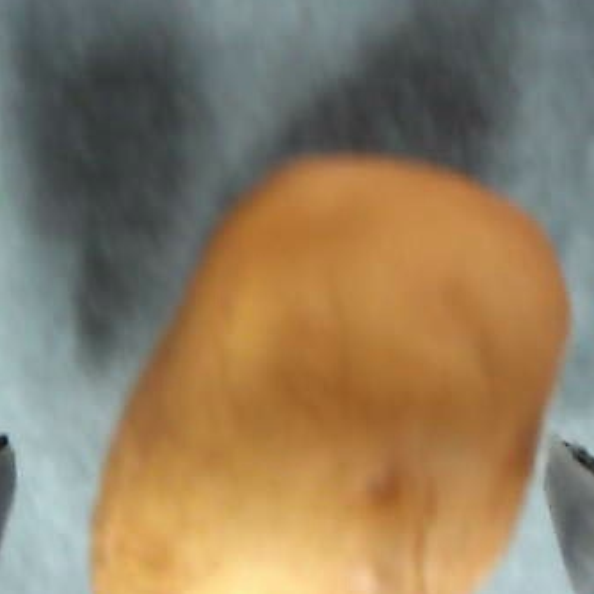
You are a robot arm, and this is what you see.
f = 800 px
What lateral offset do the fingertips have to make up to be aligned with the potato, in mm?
3 millimetres to the right.
